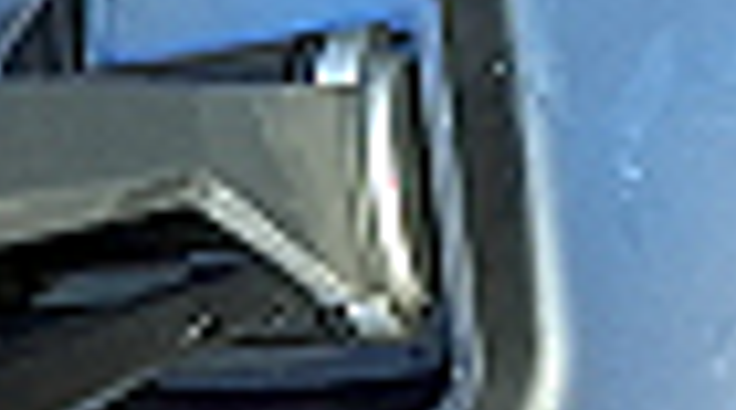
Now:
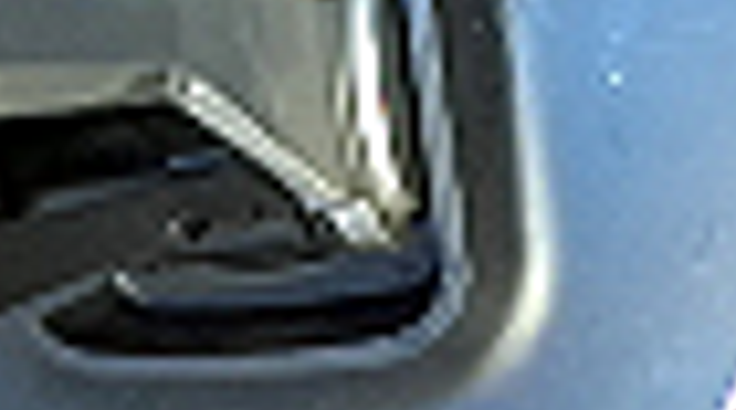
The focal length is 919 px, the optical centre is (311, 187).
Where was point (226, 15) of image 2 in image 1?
[248, 119]
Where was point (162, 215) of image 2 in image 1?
[183, 321]
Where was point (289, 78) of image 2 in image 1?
[308, 177]
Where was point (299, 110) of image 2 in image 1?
[317, 206]
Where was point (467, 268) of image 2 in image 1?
[478, 362]
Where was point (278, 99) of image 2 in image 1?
[297, 198]
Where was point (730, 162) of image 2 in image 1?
out of view
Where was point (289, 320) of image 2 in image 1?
[301, 404]
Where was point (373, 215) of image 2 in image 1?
[384, 306]
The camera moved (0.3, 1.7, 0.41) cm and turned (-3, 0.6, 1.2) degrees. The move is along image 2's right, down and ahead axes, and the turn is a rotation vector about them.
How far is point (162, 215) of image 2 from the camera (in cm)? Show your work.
Match in image 1: (183, 321)
Lens distortion: small
Corrected for the turn = (183, 321) rotated by (3, -0.6, -1.2) degrees = (176, 275)
Shift in y = 275 - 215 = 60 px
Pixels from centre = 275 - 187 = 88 px
Depth = (focal length · move down - pixels from centre · move ahead) / shift = (919 · 1.7 - 88 · 0.41) / 60 = (1562.3 - 36.08) / 60 = 1526.22 / 60 = 25.4 cm
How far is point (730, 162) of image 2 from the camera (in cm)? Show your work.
Match in image 1: out of view, so can't triangulate
Depth by eye ≈ 36.1 cm
